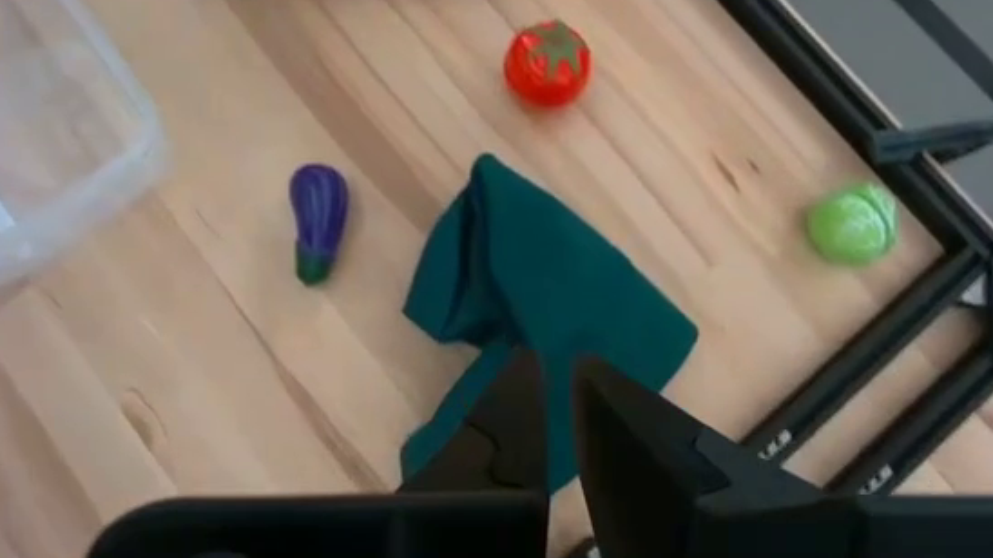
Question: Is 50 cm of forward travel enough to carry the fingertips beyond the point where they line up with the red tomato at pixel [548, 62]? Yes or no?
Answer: yes

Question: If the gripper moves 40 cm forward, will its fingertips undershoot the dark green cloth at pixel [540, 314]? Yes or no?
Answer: no

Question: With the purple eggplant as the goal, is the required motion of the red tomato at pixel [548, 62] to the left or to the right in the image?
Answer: left

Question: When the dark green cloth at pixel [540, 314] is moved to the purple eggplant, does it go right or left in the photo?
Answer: left

